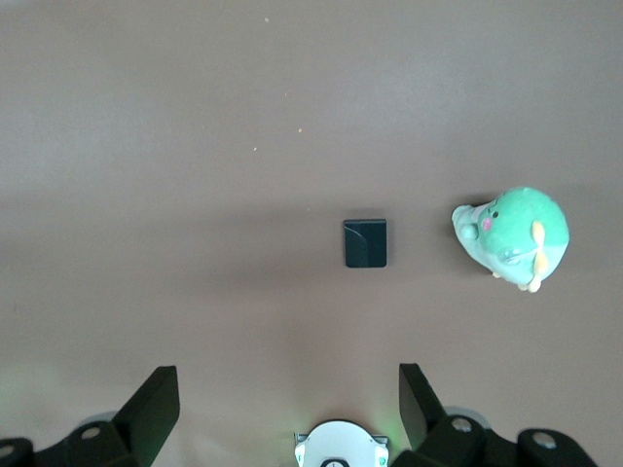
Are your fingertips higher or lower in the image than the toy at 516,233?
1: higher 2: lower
2
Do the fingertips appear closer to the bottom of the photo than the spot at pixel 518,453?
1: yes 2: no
2
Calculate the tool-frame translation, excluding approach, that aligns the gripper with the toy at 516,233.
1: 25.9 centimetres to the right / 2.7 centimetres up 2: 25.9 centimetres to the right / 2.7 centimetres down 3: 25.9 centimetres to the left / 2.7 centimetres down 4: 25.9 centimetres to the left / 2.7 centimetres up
1
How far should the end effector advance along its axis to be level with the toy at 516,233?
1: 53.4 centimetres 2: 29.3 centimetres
2
